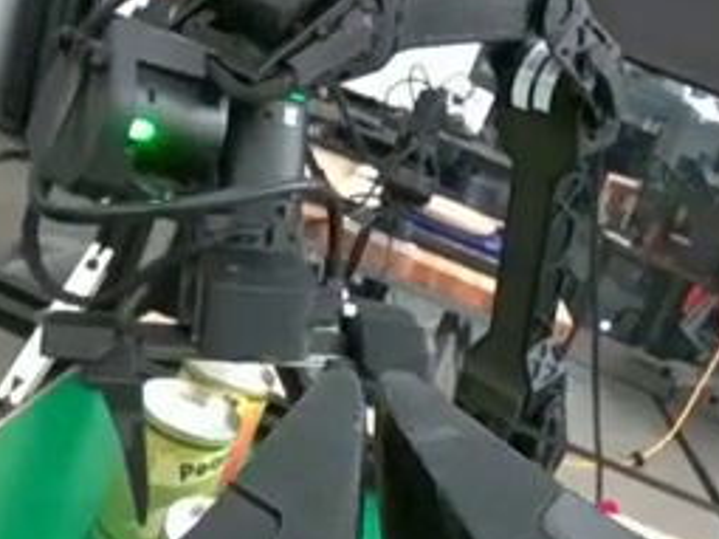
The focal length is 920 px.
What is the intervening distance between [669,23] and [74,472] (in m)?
4.039

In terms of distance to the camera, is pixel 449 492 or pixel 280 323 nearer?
pixel 449 492

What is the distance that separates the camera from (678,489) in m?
3.573

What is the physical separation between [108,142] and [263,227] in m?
0.084

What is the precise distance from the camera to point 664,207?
3772mm

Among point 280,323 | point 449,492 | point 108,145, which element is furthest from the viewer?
point 280,323

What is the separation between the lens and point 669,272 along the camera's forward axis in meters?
3.865

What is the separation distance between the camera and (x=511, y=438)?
737 mm

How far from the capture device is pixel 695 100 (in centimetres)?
419.5

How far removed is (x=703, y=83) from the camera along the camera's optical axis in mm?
4180

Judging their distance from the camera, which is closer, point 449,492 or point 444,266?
point 449,492

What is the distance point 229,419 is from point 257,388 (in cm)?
6.4

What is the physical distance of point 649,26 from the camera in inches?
163.16

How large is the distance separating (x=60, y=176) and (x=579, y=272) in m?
0.428

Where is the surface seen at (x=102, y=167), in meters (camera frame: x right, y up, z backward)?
(-0.108, 0.043, -0.379)

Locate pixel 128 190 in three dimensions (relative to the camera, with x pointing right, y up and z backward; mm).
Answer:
(-102, 35, -396)

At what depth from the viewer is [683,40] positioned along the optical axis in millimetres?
4148

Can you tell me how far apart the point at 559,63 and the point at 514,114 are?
0.208 feet

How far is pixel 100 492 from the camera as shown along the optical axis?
0.610m

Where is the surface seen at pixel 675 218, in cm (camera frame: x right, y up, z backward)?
(126.4, 20.5, -377.4)

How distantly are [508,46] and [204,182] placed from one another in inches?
10.64

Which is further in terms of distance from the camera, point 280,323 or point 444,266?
point 444,266

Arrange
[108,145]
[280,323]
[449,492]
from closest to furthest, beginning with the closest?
1. [449,492]
2. [108,145]
3. [280,323]
